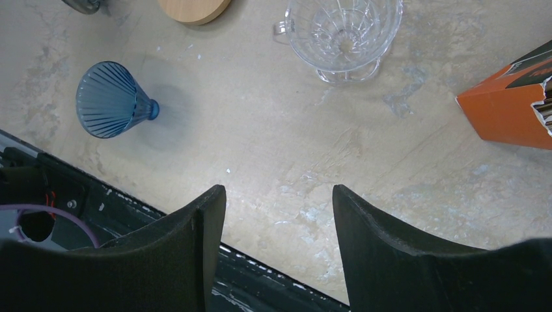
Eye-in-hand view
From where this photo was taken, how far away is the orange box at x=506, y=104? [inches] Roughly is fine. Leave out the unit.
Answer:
8
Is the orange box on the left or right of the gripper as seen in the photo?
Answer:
right
